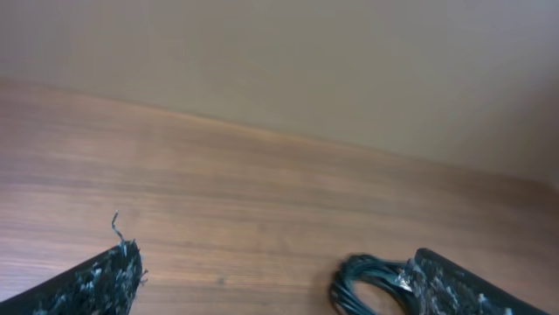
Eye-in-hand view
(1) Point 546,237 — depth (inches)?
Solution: 24.0 inches
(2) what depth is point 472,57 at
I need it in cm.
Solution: 59.8 centimeters
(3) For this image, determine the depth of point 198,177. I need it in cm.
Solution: 46.1 centimeters
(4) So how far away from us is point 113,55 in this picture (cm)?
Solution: 52.8 centimeters
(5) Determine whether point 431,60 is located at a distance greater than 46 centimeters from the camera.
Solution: Yes
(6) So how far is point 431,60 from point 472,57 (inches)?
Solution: 3.6 inches
